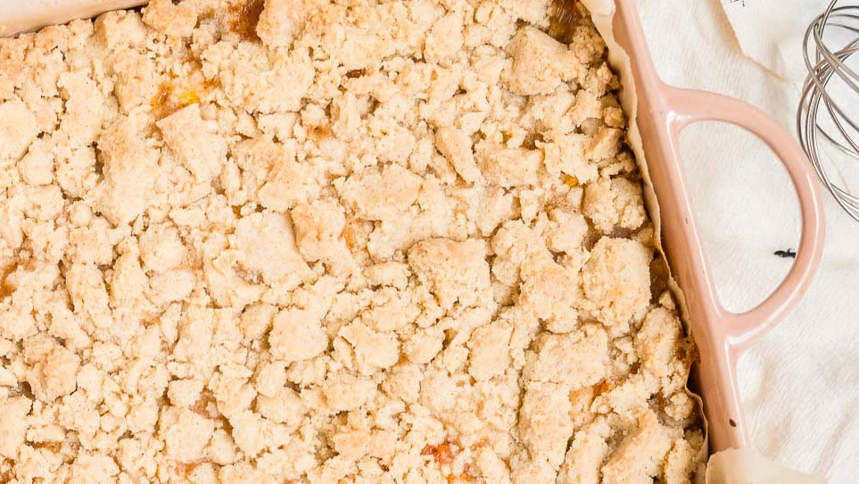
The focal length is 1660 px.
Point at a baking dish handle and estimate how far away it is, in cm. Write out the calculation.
Pixel: (805, 194)
Edges: (735, 99), (785, 314)
Size in the image = √((785 - 735)² + (314 - 99)²) = 221 px
Physical size ≈ 6.6 cm
Distance from the camera = focal length × physical size / size in the image = 1660 × 6.6 / 221 = 49.6 cm
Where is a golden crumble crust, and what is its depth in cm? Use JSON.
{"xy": [308, 321], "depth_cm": 52.5}
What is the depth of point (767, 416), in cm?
57.3
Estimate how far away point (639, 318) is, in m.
0.52
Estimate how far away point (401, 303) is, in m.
0.52
